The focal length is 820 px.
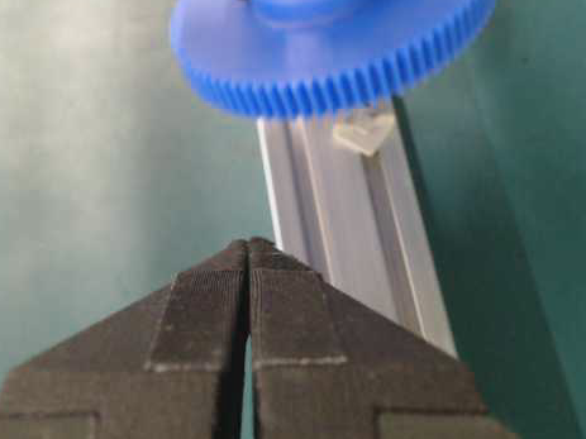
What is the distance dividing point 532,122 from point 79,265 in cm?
21.2

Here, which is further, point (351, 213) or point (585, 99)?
point (585, 99)

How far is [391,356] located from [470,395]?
0.035ft

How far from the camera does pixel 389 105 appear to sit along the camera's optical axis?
36.1cm

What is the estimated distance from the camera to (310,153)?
0.36 m

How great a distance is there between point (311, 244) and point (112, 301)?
0.09 meters

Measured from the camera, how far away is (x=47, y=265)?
0.36 meters

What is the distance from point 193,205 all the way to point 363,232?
8.0 cm

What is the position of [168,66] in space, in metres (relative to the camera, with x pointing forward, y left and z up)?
(0.406, 0.061, 0.076)

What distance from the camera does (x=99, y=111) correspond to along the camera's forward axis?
39.6 centimetres

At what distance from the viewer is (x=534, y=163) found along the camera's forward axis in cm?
36.6

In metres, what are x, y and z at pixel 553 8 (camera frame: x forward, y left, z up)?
(0.408, -0.127, 0.103)

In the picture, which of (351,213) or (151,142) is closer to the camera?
(351,213)

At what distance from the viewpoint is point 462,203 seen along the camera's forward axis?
35.9cm

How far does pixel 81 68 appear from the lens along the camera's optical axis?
1.343 ft

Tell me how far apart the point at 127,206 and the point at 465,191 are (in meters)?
0.15

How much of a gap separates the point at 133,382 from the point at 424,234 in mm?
263

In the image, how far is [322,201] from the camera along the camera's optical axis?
1.140 ft

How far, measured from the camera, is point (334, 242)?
13.35 inches

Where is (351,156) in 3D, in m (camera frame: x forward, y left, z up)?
(0.354, -0.025, 0.027)

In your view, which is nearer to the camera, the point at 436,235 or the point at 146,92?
the point at 436,235
